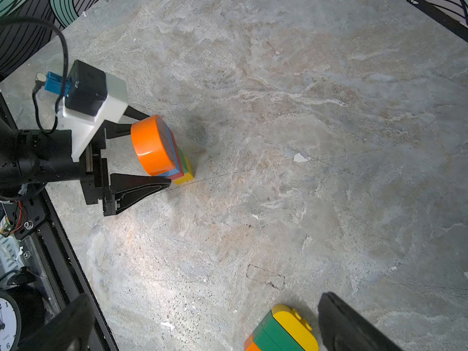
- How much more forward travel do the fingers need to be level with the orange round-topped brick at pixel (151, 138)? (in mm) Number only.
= 182
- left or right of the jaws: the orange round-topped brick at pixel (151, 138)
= left
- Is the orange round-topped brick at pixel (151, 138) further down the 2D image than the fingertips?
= no
